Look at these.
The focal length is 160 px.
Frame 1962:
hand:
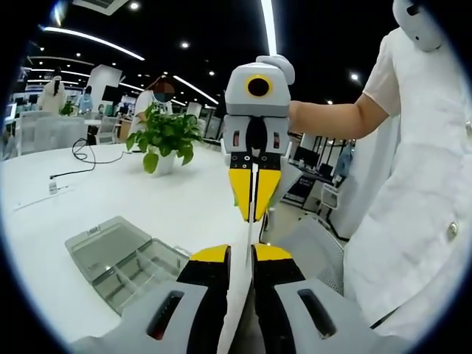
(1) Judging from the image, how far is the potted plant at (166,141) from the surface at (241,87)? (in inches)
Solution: 21in
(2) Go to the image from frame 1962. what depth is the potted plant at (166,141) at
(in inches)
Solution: 23in
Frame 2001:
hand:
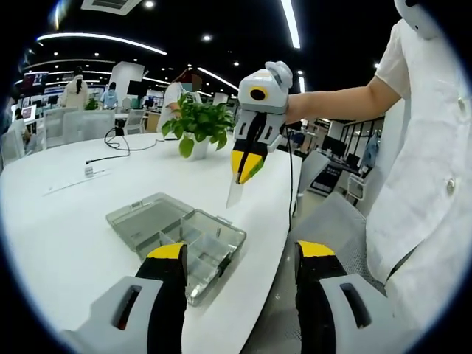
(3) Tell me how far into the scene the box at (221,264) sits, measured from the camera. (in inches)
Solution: 8in
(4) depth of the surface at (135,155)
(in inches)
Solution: 24in
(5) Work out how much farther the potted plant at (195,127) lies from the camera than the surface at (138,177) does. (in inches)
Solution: 8in
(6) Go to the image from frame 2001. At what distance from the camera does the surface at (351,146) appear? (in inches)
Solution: 168in
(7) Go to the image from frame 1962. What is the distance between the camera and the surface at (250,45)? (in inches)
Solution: 99in
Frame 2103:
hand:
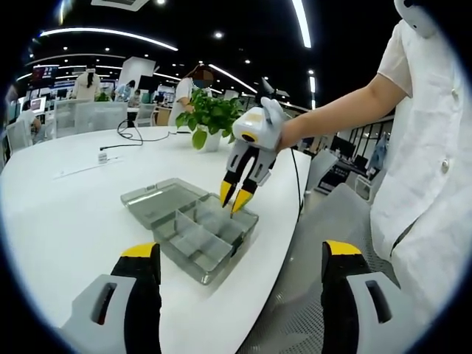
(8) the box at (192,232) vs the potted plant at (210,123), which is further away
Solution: the potted plant
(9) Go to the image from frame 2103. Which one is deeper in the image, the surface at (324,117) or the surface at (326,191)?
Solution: the surface at (326,191)
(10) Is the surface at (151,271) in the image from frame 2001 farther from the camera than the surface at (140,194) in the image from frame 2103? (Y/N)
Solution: N
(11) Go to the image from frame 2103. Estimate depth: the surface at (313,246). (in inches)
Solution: 10in
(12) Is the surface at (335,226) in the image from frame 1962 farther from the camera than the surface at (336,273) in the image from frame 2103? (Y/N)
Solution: Y
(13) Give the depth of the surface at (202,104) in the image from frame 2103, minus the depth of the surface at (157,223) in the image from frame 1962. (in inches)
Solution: 13in
